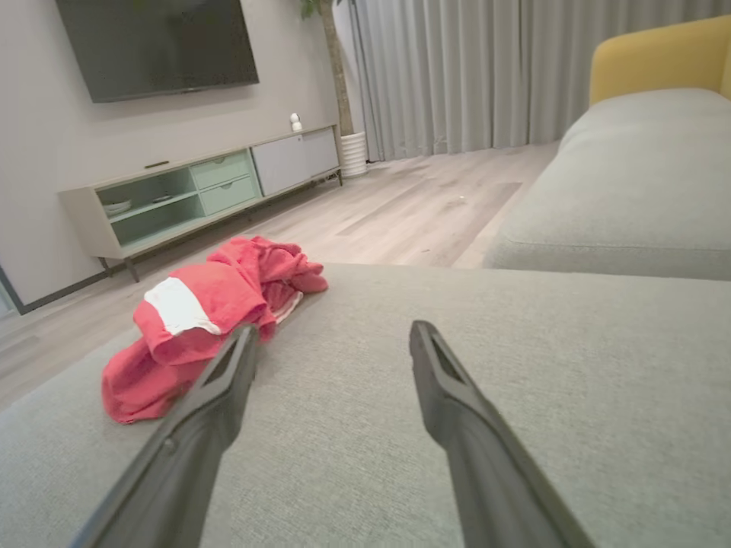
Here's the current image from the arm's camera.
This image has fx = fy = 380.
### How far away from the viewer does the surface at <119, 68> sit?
76.5 inches

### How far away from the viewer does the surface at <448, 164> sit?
129.2 inches

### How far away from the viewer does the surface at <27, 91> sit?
65.5 inches

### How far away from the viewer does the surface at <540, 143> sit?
135.2 inches

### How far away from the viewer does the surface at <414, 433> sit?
9.0 inches

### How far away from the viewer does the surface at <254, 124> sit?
114.0 inches

